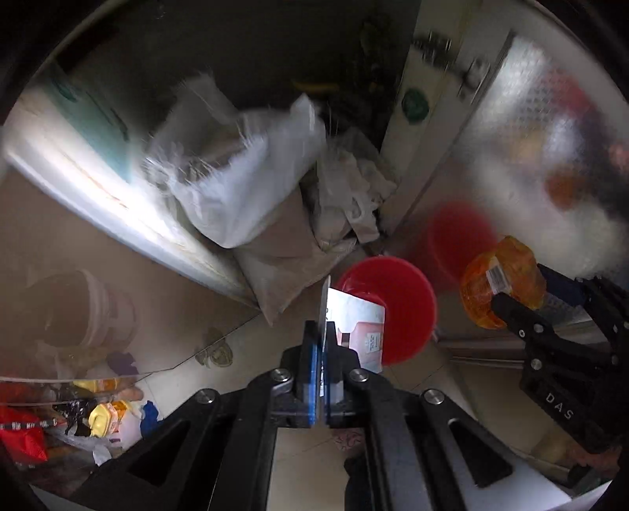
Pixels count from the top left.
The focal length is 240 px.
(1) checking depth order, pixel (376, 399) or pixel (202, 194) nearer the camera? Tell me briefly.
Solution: Weighing pixel (376, 399) against pixel (202, 194) for camera distance, the nearer is pixel (376, 399).
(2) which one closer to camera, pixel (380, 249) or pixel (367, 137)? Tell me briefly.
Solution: Of pixel (367, 137) and pixel (380, 249), the one nearer the lens is pixel (367, 137).
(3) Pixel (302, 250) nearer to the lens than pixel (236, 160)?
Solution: No
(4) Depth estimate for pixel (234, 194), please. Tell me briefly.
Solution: From the lens, pixel (234, 194) is about 0.225m away.
